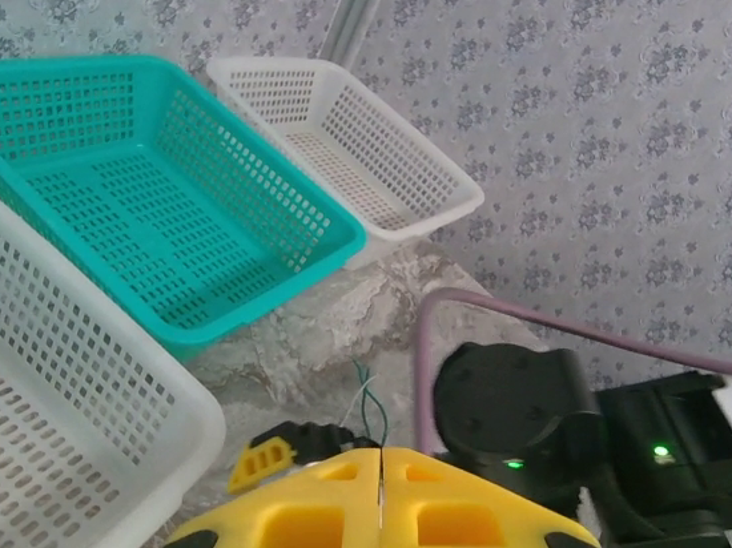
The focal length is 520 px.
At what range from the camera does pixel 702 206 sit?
2.090 feet

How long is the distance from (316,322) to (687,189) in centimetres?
48.6

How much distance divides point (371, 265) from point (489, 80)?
317mm

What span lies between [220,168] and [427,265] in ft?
1.027

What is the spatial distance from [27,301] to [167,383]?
129 mm

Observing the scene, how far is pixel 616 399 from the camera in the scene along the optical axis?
0.274m

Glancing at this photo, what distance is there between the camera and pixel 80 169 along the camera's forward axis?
1.910 ft

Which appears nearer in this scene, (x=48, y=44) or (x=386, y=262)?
(x=48, y=44)

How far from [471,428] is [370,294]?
0.430 meters

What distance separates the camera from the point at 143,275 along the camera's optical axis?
51.8 centimetres

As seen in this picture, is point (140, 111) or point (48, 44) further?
point (140, 111)

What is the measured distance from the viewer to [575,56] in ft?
2.194

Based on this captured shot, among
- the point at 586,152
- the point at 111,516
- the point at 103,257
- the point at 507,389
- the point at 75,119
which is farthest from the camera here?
the point at 586,152

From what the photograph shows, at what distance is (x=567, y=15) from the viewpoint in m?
0.659

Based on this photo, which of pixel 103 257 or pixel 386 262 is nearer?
pixel 103 257

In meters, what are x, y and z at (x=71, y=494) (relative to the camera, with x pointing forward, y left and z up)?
(0.363, 0.207, -0.155)

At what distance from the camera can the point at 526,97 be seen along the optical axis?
2.365 feet

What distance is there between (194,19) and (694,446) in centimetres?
66.0

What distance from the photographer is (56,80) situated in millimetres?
532

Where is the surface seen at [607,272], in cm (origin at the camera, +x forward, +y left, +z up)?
(72.9, -34.1, 0.3)

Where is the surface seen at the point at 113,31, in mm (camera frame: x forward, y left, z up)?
(567, 273, 263)

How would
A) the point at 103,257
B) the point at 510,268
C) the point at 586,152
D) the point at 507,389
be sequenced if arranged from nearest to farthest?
the point at 507,389
the point at 103,257
the point at 586,152
the point at 510,268

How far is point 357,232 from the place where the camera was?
0.548m
